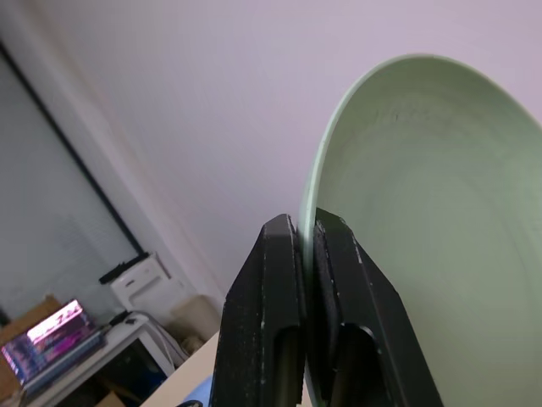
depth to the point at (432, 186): 5.9 in
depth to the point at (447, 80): 5.8 in
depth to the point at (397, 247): 5.3 in
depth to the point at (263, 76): 32.8 in
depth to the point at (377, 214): 5.1 in
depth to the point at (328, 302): 2.6 in
